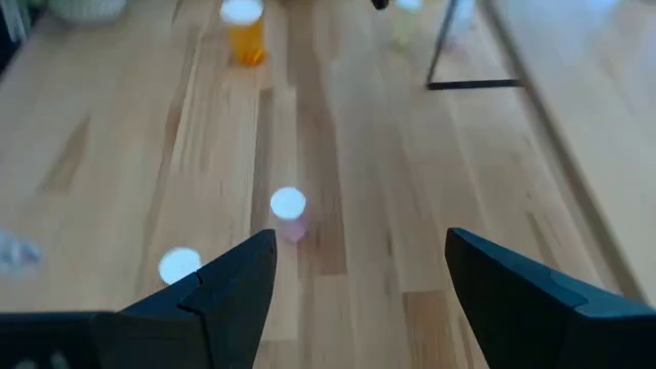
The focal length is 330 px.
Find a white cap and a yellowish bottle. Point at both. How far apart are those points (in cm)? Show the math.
White cap: at (288, 199), depth ≈ 25.7 cm
Yellowish bottle: at (242, 19), depth ≈ 36.6 cm
Offset across the image ≈ 20.5 cm
Depth offset = 36.6 - 25.7 = 10.9 cm
Total distance = √(offset across the image² + depth offset²) = √(20.5² + 10.9²) = 23.2 cm
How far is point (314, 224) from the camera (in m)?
0.31
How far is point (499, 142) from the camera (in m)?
0.36
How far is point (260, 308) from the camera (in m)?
0.09
